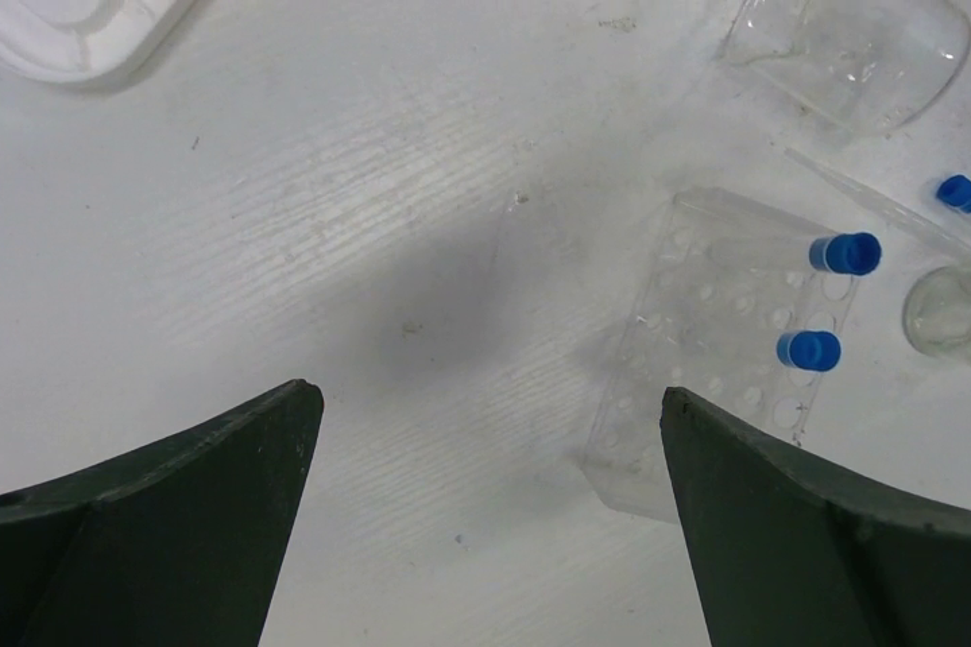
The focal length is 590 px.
**Question:** How far do the fingertips need to slide left or right to match up with the white lid? Answer in a sentence.
**Answer:** Lining my fingers up with the white lid takes a sideways move of 15.3 cm to the left.

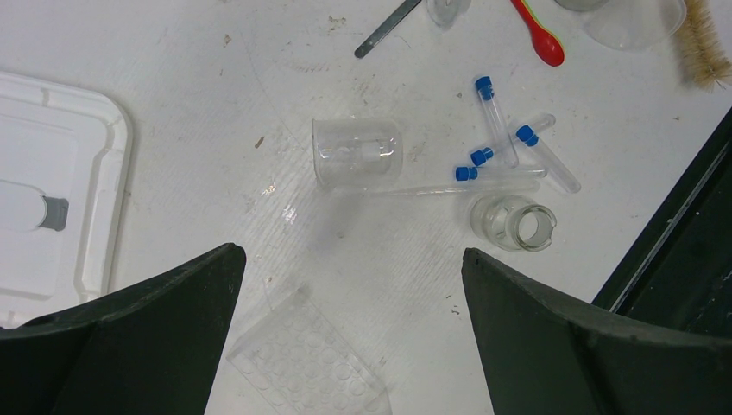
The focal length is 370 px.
**Question:** How far do the fingertips need to slide left or right to match up with the small vial located at (526, 136)? Answer in a sentence.
**Answer:** Lining my fingers up with the small vial located at (526, 136) takes a sideways move of 14.4 cm to the right.

